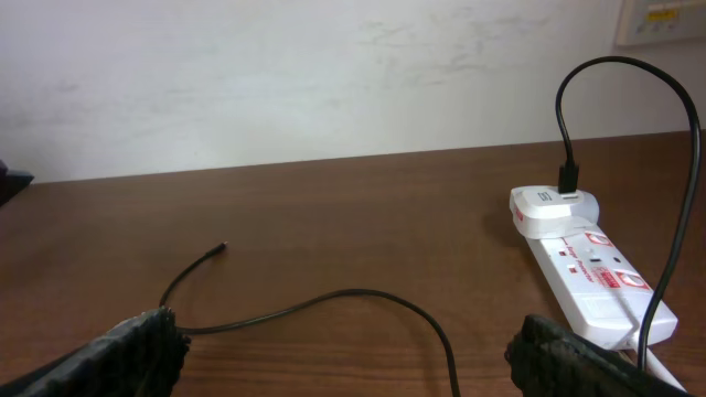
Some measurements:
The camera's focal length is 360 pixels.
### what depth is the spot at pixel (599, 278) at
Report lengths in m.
0.287

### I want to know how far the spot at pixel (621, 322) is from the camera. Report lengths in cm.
25.1

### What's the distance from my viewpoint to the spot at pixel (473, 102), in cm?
56.8

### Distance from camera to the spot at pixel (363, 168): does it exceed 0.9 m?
No

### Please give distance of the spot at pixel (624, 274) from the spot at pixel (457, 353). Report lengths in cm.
15.4

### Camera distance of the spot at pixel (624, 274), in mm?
290

